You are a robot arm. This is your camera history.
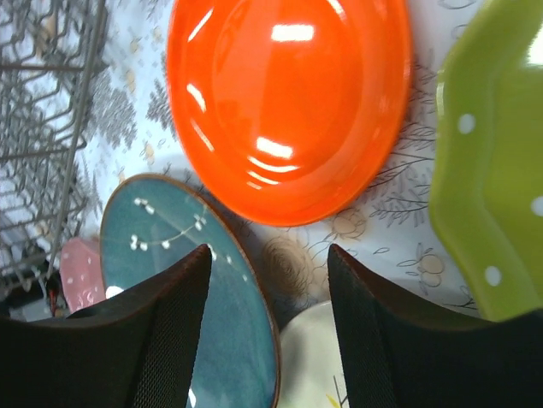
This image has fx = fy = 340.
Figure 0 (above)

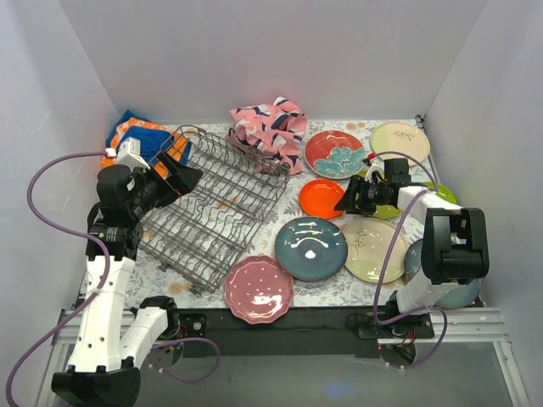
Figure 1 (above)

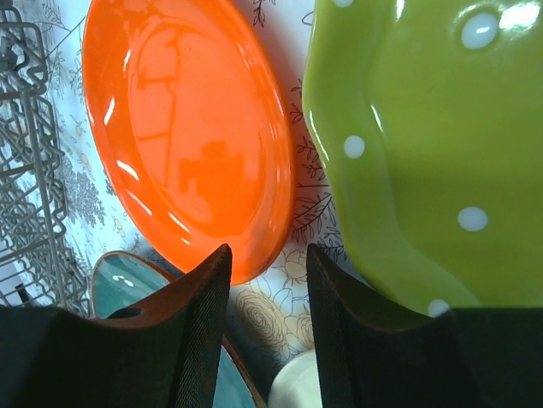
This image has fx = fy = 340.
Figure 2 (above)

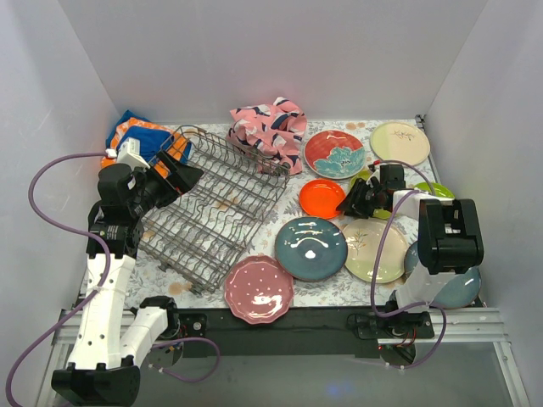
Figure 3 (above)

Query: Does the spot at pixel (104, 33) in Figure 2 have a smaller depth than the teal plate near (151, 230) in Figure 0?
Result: yes
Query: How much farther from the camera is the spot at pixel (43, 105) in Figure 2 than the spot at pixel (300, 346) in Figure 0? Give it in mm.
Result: 72
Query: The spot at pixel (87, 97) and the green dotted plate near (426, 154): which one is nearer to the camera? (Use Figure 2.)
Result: green dotted plate near (426, 154)
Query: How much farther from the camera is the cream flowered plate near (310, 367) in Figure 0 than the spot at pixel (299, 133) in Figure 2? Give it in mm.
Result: 80
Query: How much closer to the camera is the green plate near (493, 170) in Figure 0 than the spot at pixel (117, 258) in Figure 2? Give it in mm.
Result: 116
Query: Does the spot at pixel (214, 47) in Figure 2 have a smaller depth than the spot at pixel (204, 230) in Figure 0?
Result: yes
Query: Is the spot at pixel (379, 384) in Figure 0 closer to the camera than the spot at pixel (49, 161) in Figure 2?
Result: yes
